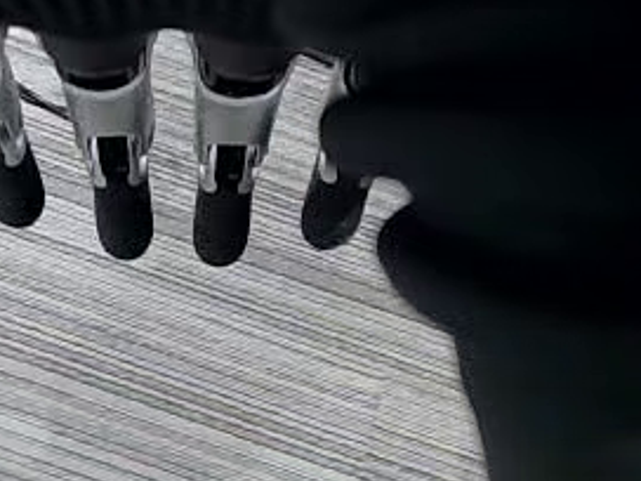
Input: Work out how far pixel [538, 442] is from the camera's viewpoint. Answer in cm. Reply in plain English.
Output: The z-distance from the camera to pixel [538, 442] is 6.6 cm.
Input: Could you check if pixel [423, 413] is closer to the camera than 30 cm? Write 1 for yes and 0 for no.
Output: 0
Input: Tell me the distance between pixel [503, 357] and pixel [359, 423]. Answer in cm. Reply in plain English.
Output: The distance from pixel [503, 357] to pixel [359, 423] is 57.5 cm.
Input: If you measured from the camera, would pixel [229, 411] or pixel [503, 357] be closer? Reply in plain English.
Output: Comparing pixel [229, 411] and pixel [503, 357], the smaller distance from the camera belongs to pixel [503, 357].
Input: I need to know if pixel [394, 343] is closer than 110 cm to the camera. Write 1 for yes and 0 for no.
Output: 1
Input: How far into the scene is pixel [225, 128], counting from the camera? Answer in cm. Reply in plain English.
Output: From where the picture was taken, pixel [225, 128] is about 13.4 cm away.
